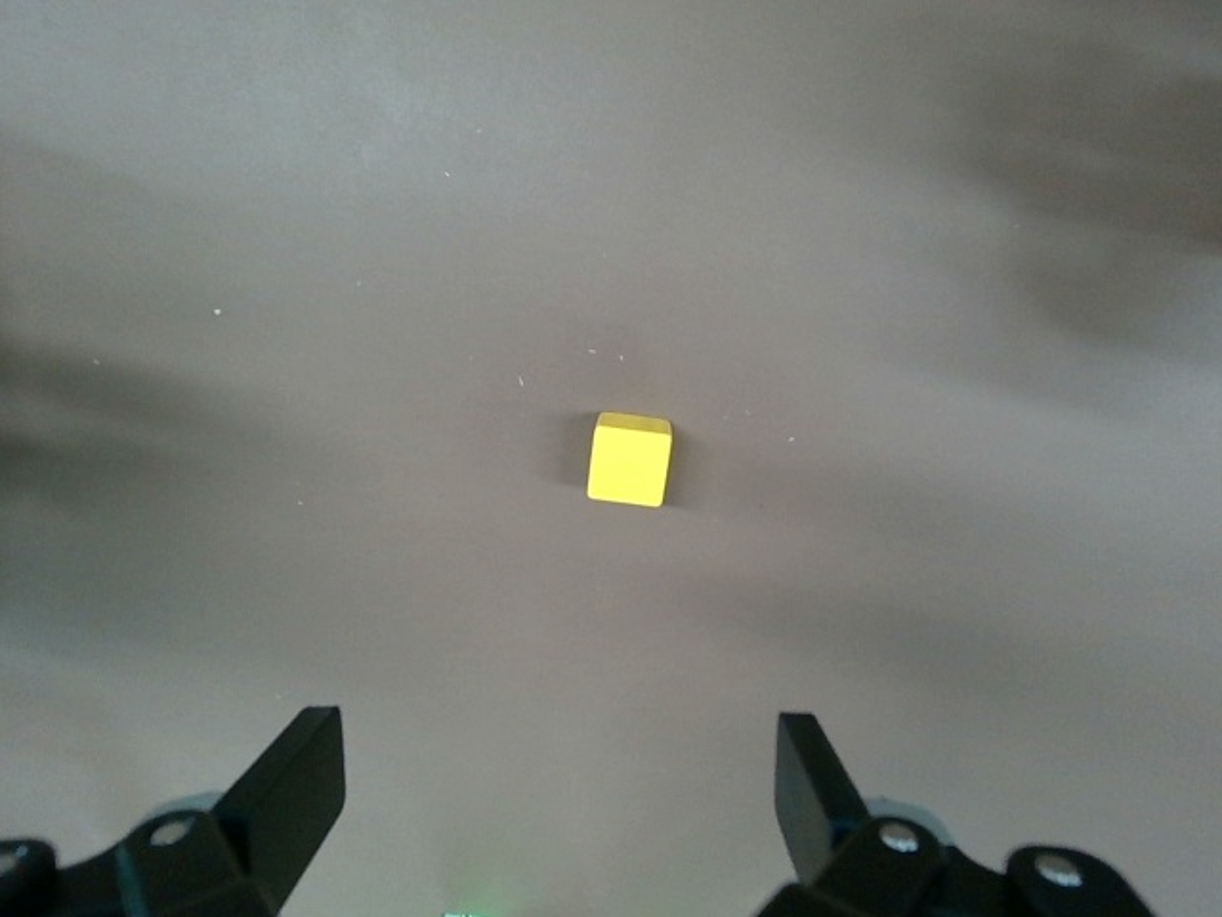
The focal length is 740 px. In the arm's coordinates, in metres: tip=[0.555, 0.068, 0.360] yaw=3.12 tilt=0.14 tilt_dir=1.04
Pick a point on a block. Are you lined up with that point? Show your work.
Block: pixel (631, 457)
Where the gripper would land: (626, 439)
Gap right in the picture ≈ 0.003 m
Gap up in the picture ≈ -0.011 m
Picture right, in the arm's axes = (cos(yaw), sin(yaw)) = (cos(3.12), sin(3.12)) = (-1.000, 0.022)
Picture up, in the arm's axes = (-sin(yaw), cos(yaw)) = (-0.022, -1.000)
Move = gap right × picture right + gap up × picture up = 0.003 × (-1.000, 0.022) + (-0.011) × (-0.022, -1.000) = (-0.003, 0.011) m
Goal = tip + move = (0.555, 0.068) + (-0.003, 0.011) = (0.552, 0.079) m
Distance to move = √((-0.003)² + 0.011²) = 0.011 m
Lined up (within 0.02 m)? 0.011 < 0.02, so yes
